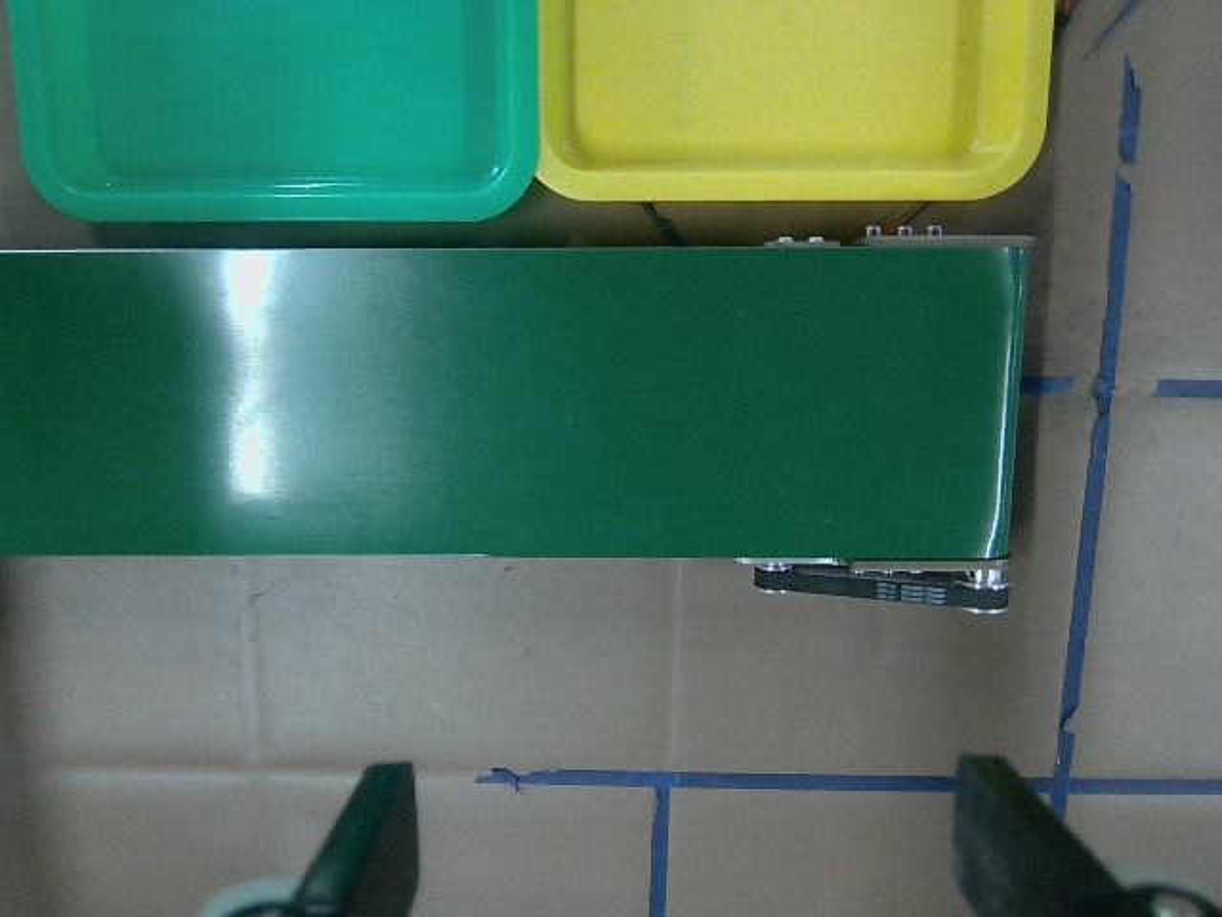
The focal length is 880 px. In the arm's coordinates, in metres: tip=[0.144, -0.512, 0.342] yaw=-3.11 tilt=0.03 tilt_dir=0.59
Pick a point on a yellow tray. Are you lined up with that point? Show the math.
Yellow tray: at (676, 100)
Going straight down, the gripper lands at: (653, 519)
Gap right in the image: about 0.017 m
Gap up in the image: about 0.213 m
Image right, in the arm's axes = (cos(yaw), sin(yaw)) = (cos(-3.11), sin(-3.11)) = (-1.000, -0.032)
Image up, in the arm's axes = (-sin(yaw), cos(yaw)) = (0.032, -1.000)
Move = gap right * image right + gap up * image up = 0.017 * (-1.000, -0.032) + 0.213 * (0.032, -1.000) = (-0.010, -0.214) m
Target = tip + move = (0.144, -0.512) + (-0.010, -0.214) = (0.134, -0.726) m
Distance to move = sqrt((-0.010)^2 + (-0.214)^2) = 0.214 m
Lined up (within 0.02 m)? 0.214 >= 0.02, so no
